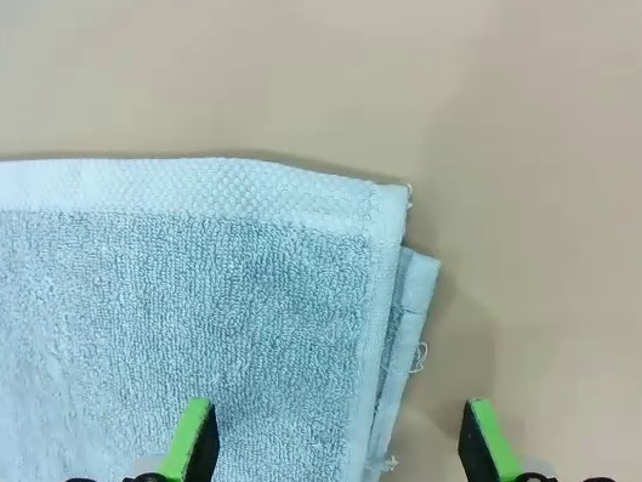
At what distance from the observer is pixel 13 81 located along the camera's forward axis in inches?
5.48

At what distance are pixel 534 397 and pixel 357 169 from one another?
97mm

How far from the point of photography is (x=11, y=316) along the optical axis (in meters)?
0.163

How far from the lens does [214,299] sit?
0.142m

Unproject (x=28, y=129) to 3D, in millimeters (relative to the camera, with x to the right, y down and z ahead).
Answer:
(-115, -45, 142)

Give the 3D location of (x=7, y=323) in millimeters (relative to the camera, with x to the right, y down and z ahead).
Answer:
(-145, 35, 164)

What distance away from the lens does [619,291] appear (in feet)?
0.393

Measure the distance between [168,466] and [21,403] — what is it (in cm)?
14.4

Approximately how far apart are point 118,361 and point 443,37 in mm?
160

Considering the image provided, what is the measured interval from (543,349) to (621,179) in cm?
6.1

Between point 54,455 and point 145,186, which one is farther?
point 54,455

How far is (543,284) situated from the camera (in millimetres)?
124

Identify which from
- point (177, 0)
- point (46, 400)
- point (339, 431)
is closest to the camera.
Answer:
point (177, 0)

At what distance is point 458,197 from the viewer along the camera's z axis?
12.3 cm

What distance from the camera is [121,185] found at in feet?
0.457

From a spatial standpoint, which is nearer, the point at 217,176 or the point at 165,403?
the point at 217,176

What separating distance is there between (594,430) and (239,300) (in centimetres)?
13.8

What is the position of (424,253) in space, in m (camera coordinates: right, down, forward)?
(0.031, 0.003, 0.129)

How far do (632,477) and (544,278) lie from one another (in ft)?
0.354

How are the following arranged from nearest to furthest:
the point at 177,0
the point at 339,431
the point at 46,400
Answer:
the point at 177,0
the point at 339,431
the point at 46,400

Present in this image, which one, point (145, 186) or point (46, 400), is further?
point (46, 400)

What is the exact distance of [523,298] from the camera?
0.413 feet

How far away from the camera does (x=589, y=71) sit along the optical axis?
0.355ft
